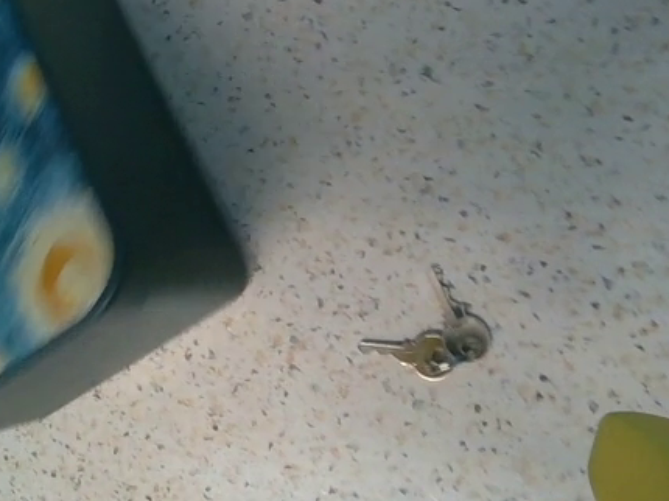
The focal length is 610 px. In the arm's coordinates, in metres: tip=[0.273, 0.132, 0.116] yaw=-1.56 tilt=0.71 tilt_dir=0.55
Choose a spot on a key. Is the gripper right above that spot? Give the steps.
Key: at (434, 346)
Going straight down, the gripper lands at: (424, 368)
Error right in the image ≈ 0.003 m
Error up in the image ≈ 0.007 m
Image right, in the arm's axes = (cos(yaw), sin(yaw)) = (cos(-1.56), sin(-1.56)) = (0.011, -1.000)
Image up, in the arm's axes = (-sin(yaw), cos(yaw)) = (1.000, 0.011)
Move = error right · image right + error up · image up = 0.003 · (0.011, -1.000) + 0.007 · (1.000, 0.011) = (0.007, -0.003) m
Target = tip + move = (0.273, 0.132) + (0.007, -0.003) = (0.280, 0.129) m
Distance to move = √(0.007² + (-0.003)²) = 0.008 m
Lined up (within 0.02 m)? 0.008 < 0.02, so yes
